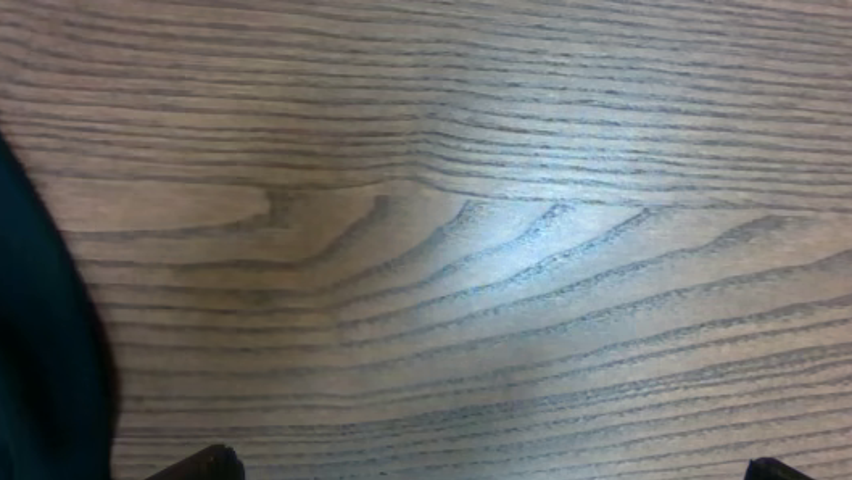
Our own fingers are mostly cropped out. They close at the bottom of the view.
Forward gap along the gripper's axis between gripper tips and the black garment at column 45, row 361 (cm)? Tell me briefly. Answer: Still 5.8 cm.
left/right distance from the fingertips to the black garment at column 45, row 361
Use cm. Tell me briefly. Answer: For the black garment at column 45, row 361: 13.3 cm left.
